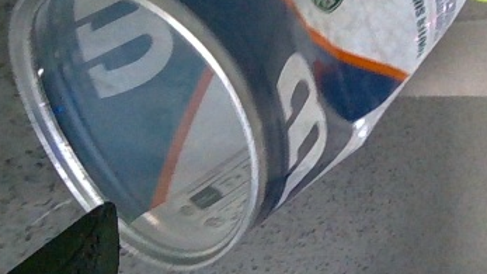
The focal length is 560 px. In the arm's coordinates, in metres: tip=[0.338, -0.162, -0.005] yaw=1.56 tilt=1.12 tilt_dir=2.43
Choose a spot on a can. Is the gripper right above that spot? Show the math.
Can: at (212, 61)
Where the gripper would land: (54, 229)
Offset right in the picture ≈ -0.013 m, ignoring height (the point only appears right of the landing spot because of the viewpoint)
Offset up in the picture ≈ 0.032 m
Picture right, in the arm's axes = (cos(yaw), sin(yaw)) = (cos(1.56), sin(1.56)) = (0.011, 1.000)
Picture up, in the arm's axes = (-sin(yaw), cos(yaw)) = (-1.000, 0.011)
Move = offset right × picture right + offset up × picture up = -0.013 × (0.011, 1.000) + 0.032 × (-1.000, 0.011) = (-0.032, -0.013) m
New position = tip + move = (0.338, -0.162) + (-0.032, -0.013) = (0.306, -0.175) m
Distance to move = √((-0.032)² + (-0.013)²) = 0.035 m
Lined up (within 0.02 m)? 0.035 ≥ 0.02, so no
